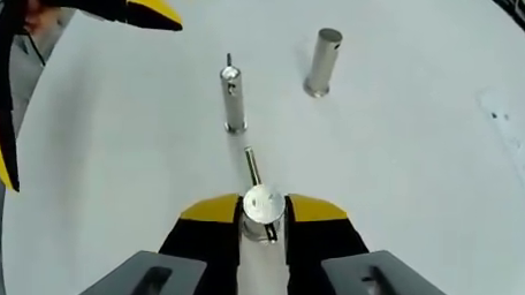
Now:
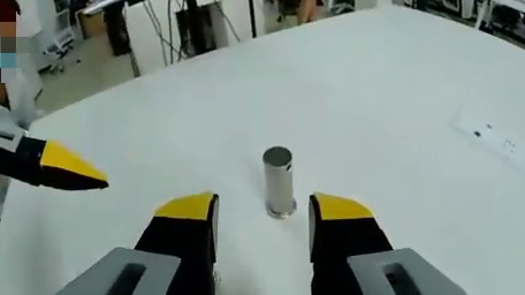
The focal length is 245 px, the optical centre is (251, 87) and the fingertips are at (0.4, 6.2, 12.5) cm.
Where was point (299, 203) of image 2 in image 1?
[332, 90]
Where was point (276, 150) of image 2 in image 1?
[329, 31]
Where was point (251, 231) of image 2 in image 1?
[283, 103]
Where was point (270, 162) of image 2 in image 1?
[323, 37]
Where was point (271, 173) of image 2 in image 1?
[320, 48]
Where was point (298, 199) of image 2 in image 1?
[331, 88]
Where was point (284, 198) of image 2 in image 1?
[322, 79]
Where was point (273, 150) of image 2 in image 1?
[327, 30]
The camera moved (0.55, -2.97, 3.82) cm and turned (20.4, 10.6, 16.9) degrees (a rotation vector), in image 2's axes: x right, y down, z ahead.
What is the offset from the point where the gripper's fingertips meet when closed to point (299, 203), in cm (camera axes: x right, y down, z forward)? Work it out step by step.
Same point in image 1: (332, 90)
Lens distortion: too large to triangulate
Depth by eye ~ 18.6 cm
Right of the camera ~ 4.0 cm
Down from the camera ~ 9.7 cm
Offset = (right, down, depth) - fingertips = (4.0, 9.7, 18.6) - (0.4, 6.2, 12.5) = (3.6, 3.5, 6.1) cm
If I closed now, would that point be between the fingertips? no
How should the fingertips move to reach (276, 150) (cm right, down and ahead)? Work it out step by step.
Same point in image 1: (329, 31)
Lens distortion: too large to triangulate
Depth by eye ~ 15.7 cm
Right of the camera = (x - centre x) * depth / focal length = (276 - 251) * 15.7 / 245 = 1.6 cm
Down from the camera = (y - centre y) * depth / focal length = (150 - 87) * 15.7 / 245 = 4.0 cm
Offset = (right, down, depth) - fingertips = (1.6, 4.0, 15.7) - (0.4, 6.2, 12.5) = (1.2, -2.2, 3.2) cm
If I closed now, would that point be between the fingertips? no
